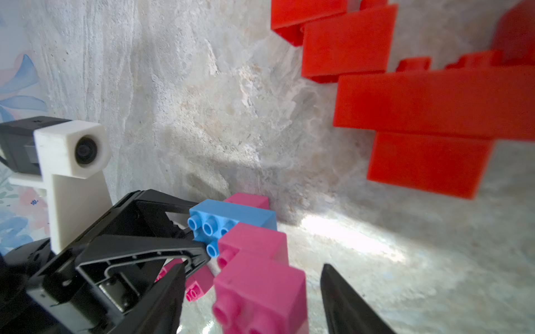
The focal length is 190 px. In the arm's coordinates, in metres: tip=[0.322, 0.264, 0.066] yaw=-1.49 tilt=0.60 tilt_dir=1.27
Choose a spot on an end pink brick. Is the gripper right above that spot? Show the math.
End pink brick: pixel (260, 289)
Spot straight below the gripper: (257, 274)
Offset right in the image: about 0.012 m
Offset up in the image: about 0.012 m, ignoring height (the point only appears below the landing spot because of the viewpoint)
Image right, in the arm's axes = (cos(yaw), sin(yaw)) = (cos(-1.49), sin(-1.49)) = (0.081, -0.997)
Image up, in the arm's axes = (-sin(yaw), cos(yaw)) = (0.997, 0.081)
Move = offset right * image right + offset up * image up = 0.012 * (0.081, -0.997) + 0.012 * (0.997, 0.081) = (0.013, -0.011) m
Target = tip + move = (0.322, 0.264) + (0.013, -0.011) = (0.335, 0.253) m
Length of the move = sqrt(0.013^2 + (-0.011)^2) = 0.017 m
Lined up (within 0.02 m)? 0.017 < 0.02, so yes
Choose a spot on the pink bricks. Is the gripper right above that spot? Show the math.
Pink bricks: pixel (254, 245)
Spot straight below the gripper: (257, 274)
Offset right in the image: about -0.003 m
Offset up in the image: about 0.013 m
Image right, in the arm's axes = (cos(yaw), sin(yaw)) = (cos(-1.49), sin(-1.49)) = (0.081, -0.997)
Image up, in the arm's axes = (-sin(yaw), cos(yaw)) = (0.997, 0.081)
Move = offset right * image right + offset up * image up = -0.003 * (0.081, -0.997) + 0.013 * (0.997, 0.081) = (0.013, 0.004) m
Target = tip + move = (0.322, 0.264) + (0.013, 0.004) = (0.335, 0.268) m
Length of the move = sqrt(0.013^2 + 0.004^2) = 0.014 m
Lined up (within 0.02 m)? 0.014 < 0.02, so yes
